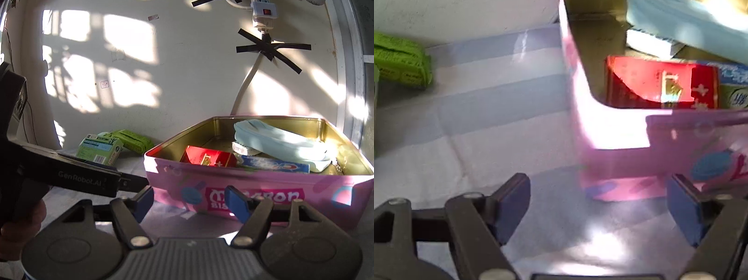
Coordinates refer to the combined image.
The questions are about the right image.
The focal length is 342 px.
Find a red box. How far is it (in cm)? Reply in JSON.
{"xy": [651, 86], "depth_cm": 24.5}
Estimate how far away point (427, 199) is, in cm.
19.8
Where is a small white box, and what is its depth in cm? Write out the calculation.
Location: (651, 40)
Edge pixels: (626, 37), (676, 53)
Apparent size = √((676 - 626)² + (53 - 37)²) = 52 px
Real size ≈ 5.9 cm
Depth = focal length × real size / apparent size = 342 × 5.9 / 52 = 38.8 cm
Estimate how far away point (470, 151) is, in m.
0.24
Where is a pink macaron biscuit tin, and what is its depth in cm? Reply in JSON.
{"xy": [696, 145], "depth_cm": 18.9}
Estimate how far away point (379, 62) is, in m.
0.26
